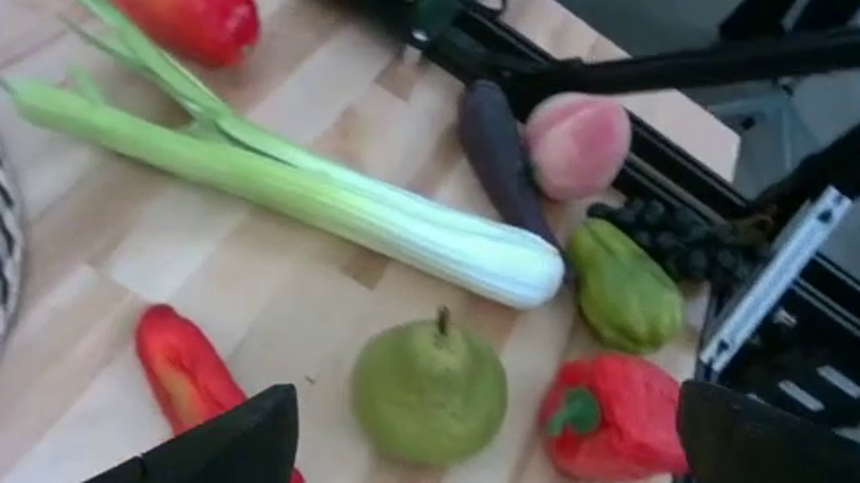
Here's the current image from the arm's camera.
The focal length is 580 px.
If the robot picked up the green pear, which horizontal direction would it need to carry it to reach the green pepper at (626, 288)? -> right
The red pepper at (617, 419) doesn't move. Which way, right or left, does the red chilli need to travel in the image to reach it? -> right
Relative position in the image: is the green pepper at (626, 288) right or left of the leek? -> right
Against the green pear as a reference, what is the depth of the aubergine relative to the camera? Answer farther or closer. -> farther
Please say whether the aubergine appears left or right of the leek in the photo. -> right
Tell me whether the aubergine has to head closer to the camera or farther from the camera to reach the red chilli. -> closer
